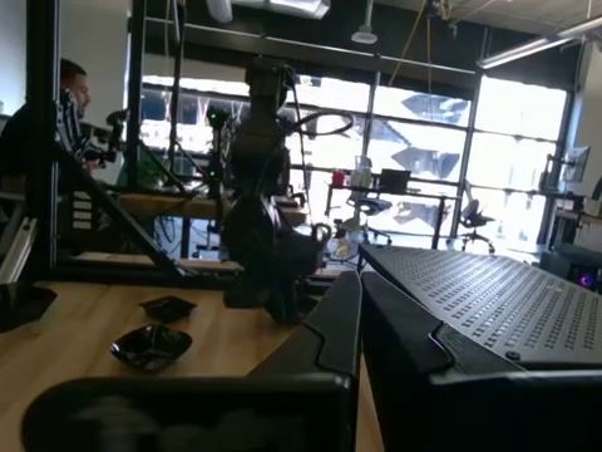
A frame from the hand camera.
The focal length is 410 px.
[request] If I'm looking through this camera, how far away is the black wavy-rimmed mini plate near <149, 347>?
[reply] The black wavy-rimmed mini plate near <149, 347> sits about 18.8 inches away.
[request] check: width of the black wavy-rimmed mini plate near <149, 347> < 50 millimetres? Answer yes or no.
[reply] No.
